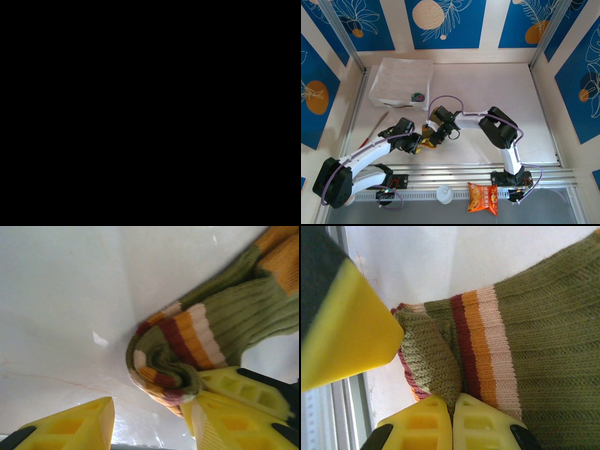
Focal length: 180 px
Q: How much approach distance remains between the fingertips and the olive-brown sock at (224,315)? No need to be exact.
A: 4 cm
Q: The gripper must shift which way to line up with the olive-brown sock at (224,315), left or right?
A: right
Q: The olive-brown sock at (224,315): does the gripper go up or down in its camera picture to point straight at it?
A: up
